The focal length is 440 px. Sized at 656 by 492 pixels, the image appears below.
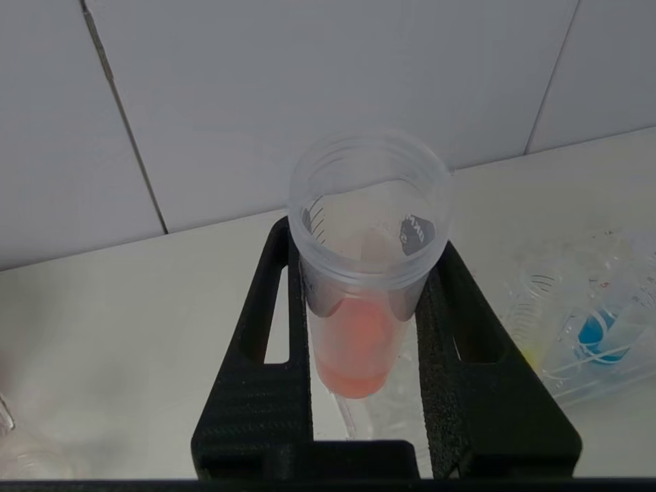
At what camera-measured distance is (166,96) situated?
0.334 meters

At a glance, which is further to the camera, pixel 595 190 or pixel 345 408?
pixel 595 190

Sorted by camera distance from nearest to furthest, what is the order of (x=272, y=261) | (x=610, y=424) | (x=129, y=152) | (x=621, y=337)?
(x=272, y=261) < (x=621, y=337) < (x=610, y=424) < (x=129, y=152)

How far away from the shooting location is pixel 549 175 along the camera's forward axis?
47.9 cm

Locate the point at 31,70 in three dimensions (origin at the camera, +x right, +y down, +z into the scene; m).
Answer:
(-0.202, -0.119, 0.292)

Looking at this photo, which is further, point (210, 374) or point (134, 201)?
point (134, 201)

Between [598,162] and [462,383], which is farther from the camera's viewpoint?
[598,162]

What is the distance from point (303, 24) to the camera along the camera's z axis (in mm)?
331

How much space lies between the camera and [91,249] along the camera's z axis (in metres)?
0.405

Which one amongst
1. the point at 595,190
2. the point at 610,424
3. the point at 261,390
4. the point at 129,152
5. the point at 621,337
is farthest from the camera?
the point at 595,190

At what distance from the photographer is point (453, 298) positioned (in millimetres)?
99

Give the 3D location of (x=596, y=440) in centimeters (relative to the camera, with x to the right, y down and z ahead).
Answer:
(17.3, 12.5, 28.6)

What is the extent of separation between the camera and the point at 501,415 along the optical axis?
69 mm

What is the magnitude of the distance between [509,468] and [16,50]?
0.356m

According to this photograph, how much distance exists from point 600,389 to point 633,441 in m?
0.036

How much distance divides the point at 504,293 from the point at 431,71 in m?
0.205

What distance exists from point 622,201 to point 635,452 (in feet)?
0.869

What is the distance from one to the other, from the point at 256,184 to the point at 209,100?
0.093 metres

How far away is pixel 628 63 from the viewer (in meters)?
0.461

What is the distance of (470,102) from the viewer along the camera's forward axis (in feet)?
1.417

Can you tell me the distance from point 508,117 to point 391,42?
0.170m

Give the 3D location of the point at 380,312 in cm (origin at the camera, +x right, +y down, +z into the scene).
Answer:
(1.2, 1.5, 10.3)

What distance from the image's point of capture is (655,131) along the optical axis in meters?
0.536
